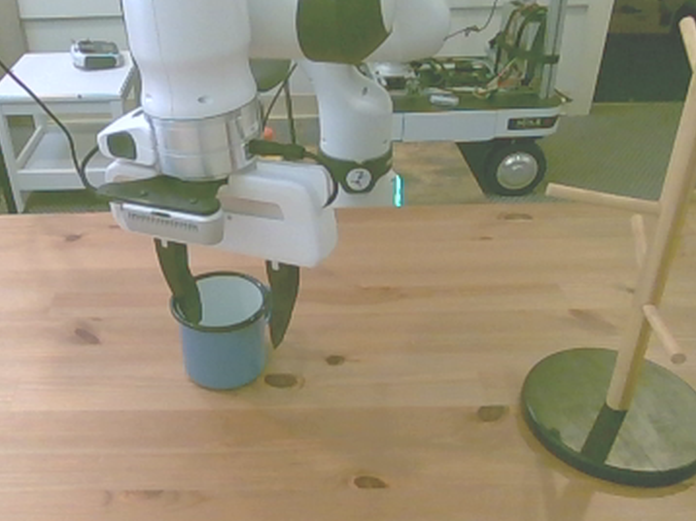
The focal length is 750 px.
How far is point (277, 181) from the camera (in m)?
0.55
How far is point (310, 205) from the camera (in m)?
0.56
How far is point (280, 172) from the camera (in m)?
0.56
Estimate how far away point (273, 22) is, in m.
0.56
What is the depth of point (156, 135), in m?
0.55
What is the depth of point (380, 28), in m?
0.55
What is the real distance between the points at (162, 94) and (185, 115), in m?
0.02
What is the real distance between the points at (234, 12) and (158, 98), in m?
0.08
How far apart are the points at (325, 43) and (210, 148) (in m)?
0.11
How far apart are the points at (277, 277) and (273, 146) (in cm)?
11.5
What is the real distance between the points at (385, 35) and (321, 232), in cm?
15.4
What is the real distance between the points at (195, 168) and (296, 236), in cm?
9.2
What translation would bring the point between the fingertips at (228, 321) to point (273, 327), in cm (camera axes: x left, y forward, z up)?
-4.0, -2.9, -0.3
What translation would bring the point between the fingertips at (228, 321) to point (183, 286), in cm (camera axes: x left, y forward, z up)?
4.1, -0.5, 3.2
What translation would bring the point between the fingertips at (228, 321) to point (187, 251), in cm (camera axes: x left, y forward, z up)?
3.6, -1.2, 6.4
